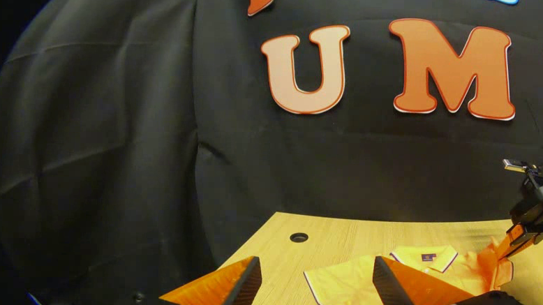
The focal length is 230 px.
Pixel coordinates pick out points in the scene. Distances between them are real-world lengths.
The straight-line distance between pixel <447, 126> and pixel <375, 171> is 282 millimeters.
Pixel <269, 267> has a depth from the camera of 486 millimeters.
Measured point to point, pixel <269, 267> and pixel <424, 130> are 605 millimeters apart.
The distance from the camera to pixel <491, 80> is 364 millimeters.
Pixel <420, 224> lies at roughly 571 millimeters from the camera.
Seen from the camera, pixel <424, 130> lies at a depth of 532 millimeters.
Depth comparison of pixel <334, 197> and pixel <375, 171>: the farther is pixel <334, 197>.
